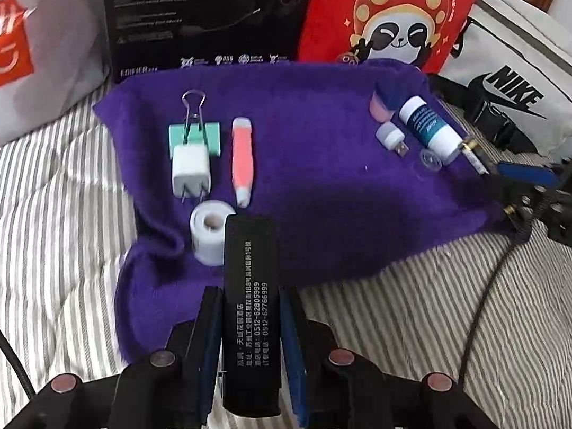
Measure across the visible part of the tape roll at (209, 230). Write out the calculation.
Real size ~ 4.1 cm
Edges: (201, 262), (216, 199)
Size in pixels = sqrt((216 - 201)**2 + (262 - 199)**2) = 65 px
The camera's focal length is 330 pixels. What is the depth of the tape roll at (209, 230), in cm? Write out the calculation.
Distance from the camera = focal length * real size / size in pixels = 330 * 4.1 / 65 = 20.8 cm
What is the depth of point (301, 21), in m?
0.307
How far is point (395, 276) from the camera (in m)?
0.225
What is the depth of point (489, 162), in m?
0.186
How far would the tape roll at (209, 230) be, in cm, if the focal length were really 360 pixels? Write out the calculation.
Distance from the camera = focal length * real size / size in pixels = 360 * 4.1 / 65 = 22.7 cm
